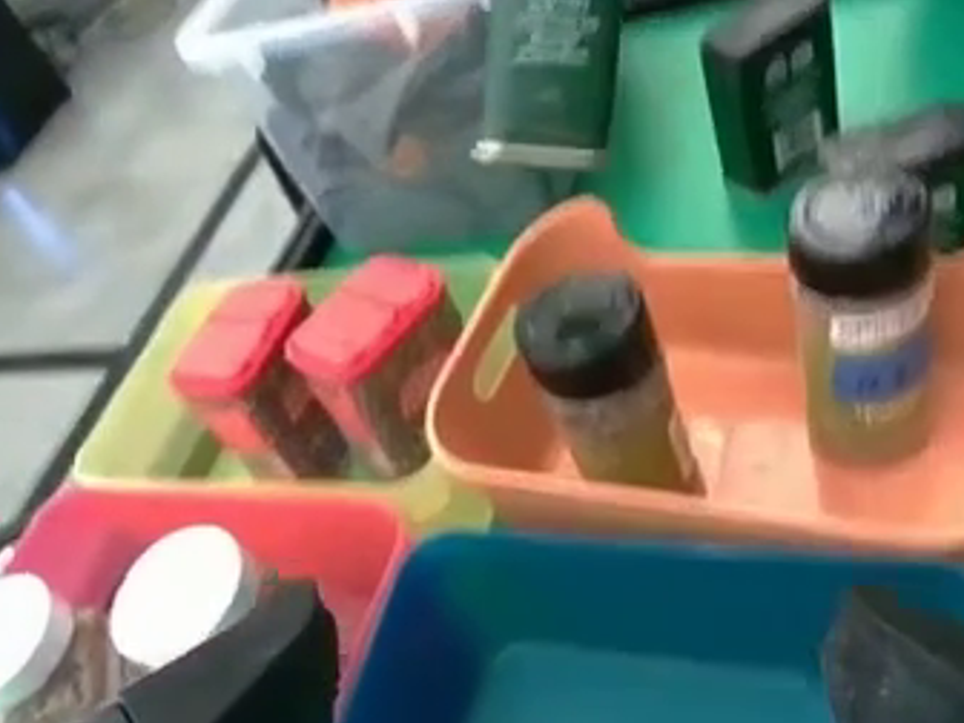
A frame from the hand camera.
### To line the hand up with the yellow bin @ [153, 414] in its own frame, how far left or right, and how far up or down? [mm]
180 millimeters left, then 77 millimeters down

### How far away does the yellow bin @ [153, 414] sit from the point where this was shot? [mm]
460 millimeters

